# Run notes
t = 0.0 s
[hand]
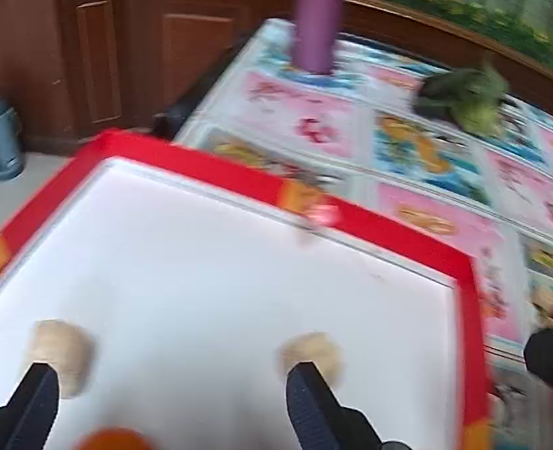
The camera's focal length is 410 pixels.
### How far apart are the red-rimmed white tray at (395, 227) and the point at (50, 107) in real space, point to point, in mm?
about 1454 mm

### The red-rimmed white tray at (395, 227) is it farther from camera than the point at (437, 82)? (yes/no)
no

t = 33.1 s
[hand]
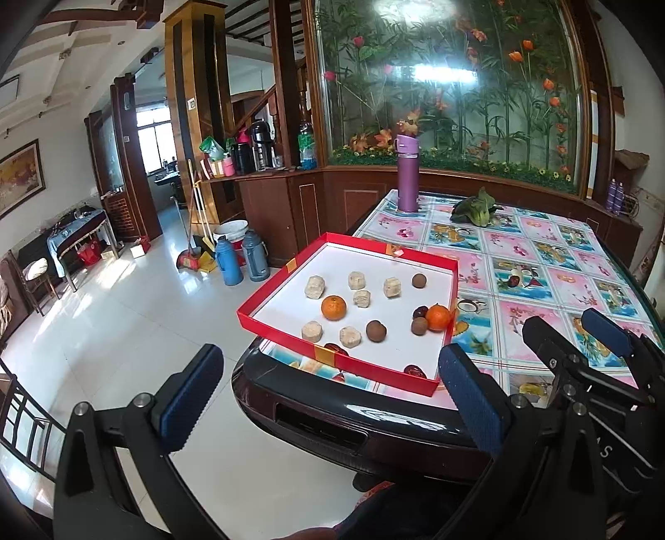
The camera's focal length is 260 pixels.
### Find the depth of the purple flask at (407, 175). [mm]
about 646 mm

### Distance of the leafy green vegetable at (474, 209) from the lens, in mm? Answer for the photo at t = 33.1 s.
about 574 mm

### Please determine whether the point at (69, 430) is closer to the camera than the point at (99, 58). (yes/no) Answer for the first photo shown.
yes

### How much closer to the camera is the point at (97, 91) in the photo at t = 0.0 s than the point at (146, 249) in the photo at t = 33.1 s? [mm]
1248 mm

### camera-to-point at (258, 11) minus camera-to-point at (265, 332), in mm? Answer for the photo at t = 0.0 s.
about 977 mm

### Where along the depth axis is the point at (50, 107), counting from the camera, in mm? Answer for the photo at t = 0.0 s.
about 1311 mm

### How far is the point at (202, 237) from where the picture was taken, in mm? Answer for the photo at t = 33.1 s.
about 2113 mm

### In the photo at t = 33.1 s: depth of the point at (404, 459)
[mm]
about 191 mm

